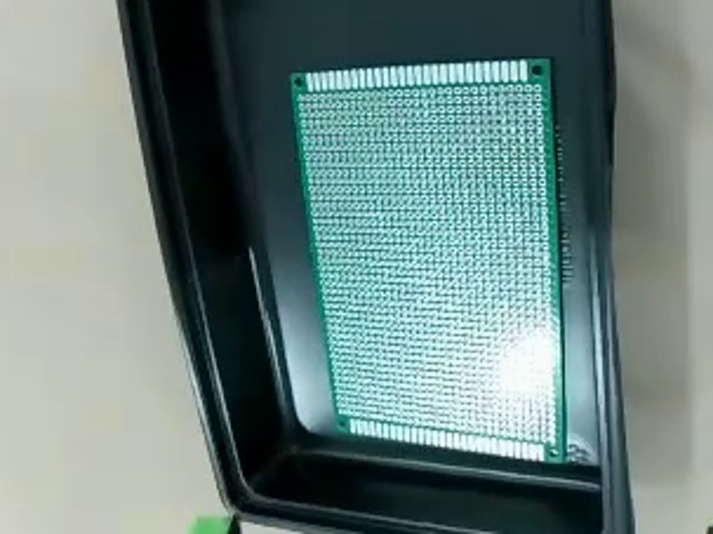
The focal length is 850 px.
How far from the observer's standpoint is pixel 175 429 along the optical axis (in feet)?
1.07

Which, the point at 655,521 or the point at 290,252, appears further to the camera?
the point at 290,252

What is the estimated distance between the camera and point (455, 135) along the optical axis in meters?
0.23

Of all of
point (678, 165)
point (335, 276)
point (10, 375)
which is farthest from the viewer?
point (10, 375)

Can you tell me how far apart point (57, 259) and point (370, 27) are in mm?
171

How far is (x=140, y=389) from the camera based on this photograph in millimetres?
329

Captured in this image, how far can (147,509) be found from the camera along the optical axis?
35.5 cm

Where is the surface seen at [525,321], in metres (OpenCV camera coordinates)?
(0.049, 0.016, 0.238)

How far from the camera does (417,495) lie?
25.7 cm

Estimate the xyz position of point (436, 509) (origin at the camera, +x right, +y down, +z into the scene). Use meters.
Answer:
(0.024, 0.074, 0.249)

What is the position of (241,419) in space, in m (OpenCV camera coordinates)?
(-0.039, 0.050, 0.276)

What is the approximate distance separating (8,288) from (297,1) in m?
0.20

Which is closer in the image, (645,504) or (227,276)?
(645,504)

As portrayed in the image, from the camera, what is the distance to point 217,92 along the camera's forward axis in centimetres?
25.7

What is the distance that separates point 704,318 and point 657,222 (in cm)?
3.0

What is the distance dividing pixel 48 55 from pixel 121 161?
0.171ft

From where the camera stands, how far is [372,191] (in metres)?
0.25

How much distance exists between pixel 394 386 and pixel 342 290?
0.116 ft

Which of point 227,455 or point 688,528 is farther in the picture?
point 227,455

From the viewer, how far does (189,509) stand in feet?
1.12

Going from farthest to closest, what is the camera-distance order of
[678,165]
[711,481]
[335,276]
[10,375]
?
[10,375]
[335,276]
[711,481]
[678,165]

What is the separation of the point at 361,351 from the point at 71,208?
0.13 m

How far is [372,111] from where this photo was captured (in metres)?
0.24
